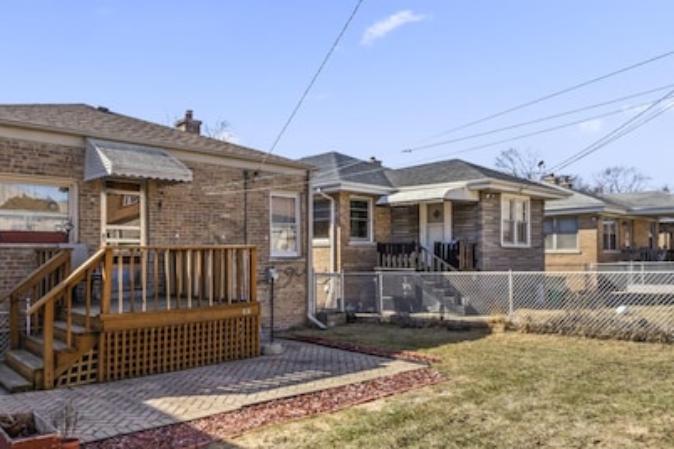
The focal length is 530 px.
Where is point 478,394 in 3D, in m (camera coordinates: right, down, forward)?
(1.66, 2.04, 6.43)

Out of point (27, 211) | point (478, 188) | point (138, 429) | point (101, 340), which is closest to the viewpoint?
point (138, 429)

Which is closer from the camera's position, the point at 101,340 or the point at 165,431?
the point at 165,431

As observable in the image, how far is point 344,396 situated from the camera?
6243 mm

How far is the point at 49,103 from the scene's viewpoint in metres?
10.5

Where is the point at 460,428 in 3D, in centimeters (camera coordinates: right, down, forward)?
(117, 198, 515)

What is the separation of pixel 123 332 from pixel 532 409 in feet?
16.6

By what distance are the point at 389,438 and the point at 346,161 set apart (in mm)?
13853

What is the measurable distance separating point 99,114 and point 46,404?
6.75 meters

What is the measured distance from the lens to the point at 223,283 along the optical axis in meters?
8.34

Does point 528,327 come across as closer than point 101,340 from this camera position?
No

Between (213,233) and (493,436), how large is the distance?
6.62 meters

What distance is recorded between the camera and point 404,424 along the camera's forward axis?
519cm

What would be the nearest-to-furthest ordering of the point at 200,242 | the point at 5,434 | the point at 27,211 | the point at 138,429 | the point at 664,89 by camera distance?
the point at 5,434, the point at 138,429, the point at 27,211, the point at 200,242, the point at 664,89

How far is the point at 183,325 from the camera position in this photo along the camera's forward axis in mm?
7405

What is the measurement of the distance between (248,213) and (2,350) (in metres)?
5.20

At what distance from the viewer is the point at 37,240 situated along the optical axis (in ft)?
24.9

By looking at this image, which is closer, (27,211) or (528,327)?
(27,211)

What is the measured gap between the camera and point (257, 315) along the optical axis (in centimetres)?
837

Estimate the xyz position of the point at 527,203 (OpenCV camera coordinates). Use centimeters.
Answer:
(615, -62, 1860)

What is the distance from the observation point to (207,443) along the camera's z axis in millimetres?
4471

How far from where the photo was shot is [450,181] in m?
16.7

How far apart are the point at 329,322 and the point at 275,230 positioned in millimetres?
2665
